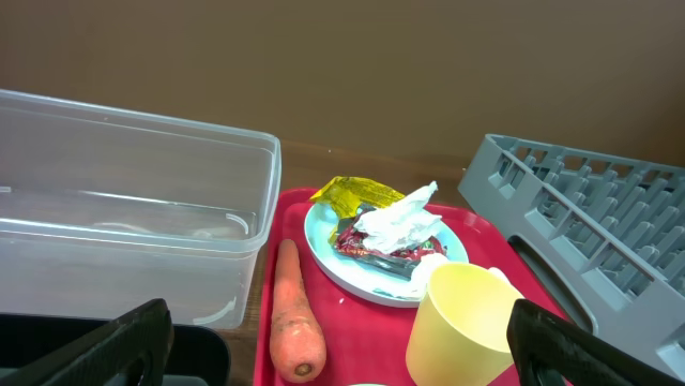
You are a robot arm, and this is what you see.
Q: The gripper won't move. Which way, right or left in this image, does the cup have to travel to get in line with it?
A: left
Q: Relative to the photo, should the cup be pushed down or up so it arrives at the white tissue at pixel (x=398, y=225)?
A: up
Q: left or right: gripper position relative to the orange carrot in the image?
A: right
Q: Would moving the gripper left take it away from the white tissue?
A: yes
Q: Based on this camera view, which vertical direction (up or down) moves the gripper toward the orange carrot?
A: down
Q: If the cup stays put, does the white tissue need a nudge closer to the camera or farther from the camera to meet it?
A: closer
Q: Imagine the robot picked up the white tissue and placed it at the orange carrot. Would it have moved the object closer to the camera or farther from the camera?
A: closer
